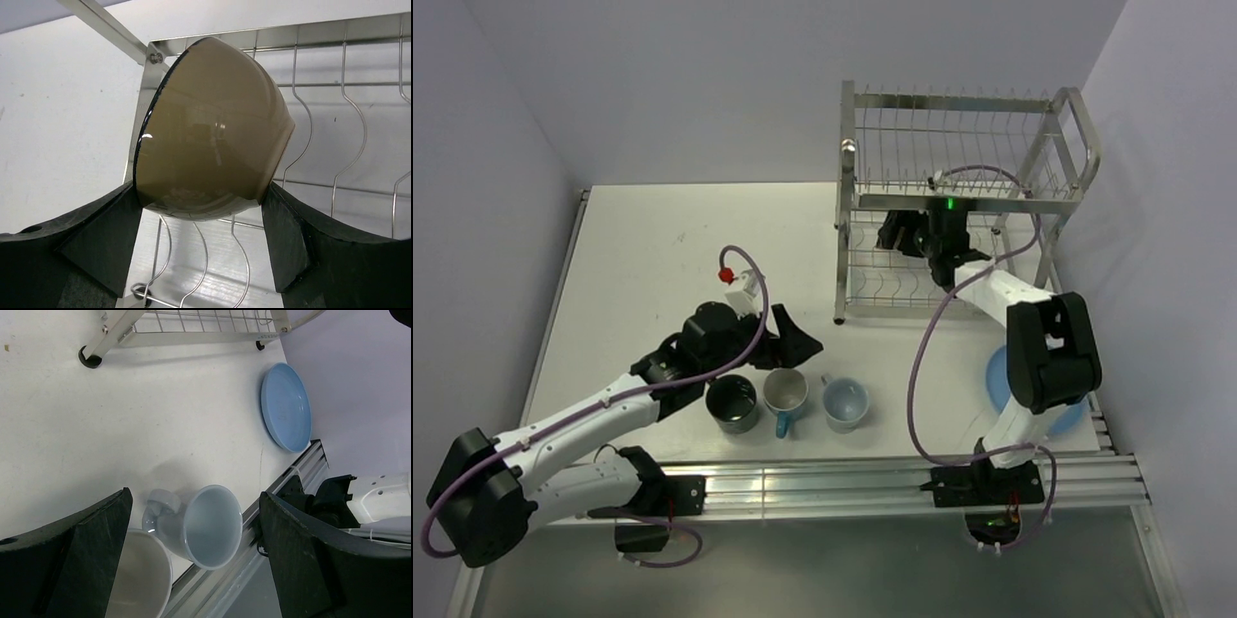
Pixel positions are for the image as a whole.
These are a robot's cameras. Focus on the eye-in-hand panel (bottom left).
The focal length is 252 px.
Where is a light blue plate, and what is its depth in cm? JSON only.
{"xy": [286, 407], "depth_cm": 57.2}
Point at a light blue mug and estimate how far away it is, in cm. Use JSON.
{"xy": [209, 525], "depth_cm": 30.6}
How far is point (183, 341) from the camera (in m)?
0.376
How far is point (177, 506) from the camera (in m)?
0.240
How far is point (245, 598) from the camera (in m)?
0.421
